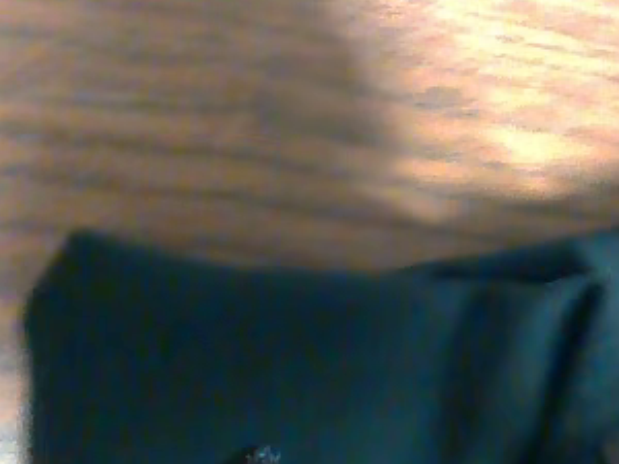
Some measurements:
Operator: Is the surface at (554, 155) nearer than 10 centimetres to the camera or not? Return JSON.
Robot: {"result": false}
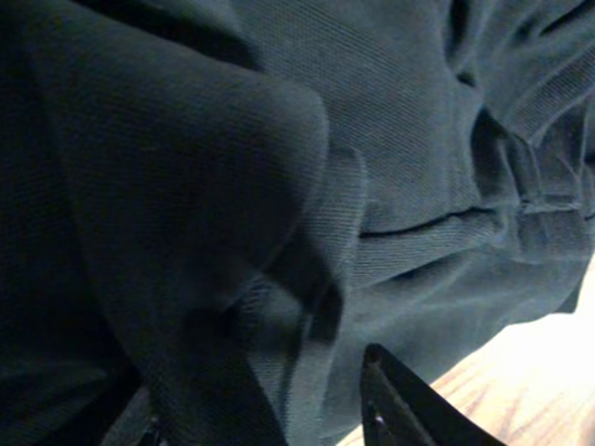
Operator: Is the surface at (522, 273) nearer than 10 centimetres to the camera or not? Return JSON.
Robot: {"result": false}
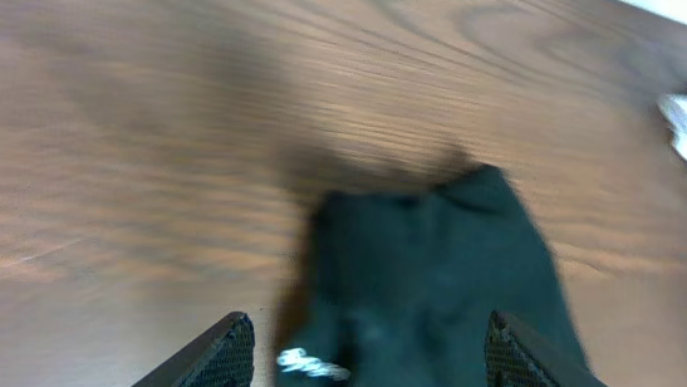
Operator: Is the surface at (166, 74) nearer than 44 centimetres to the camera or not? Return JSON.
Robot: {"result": true}
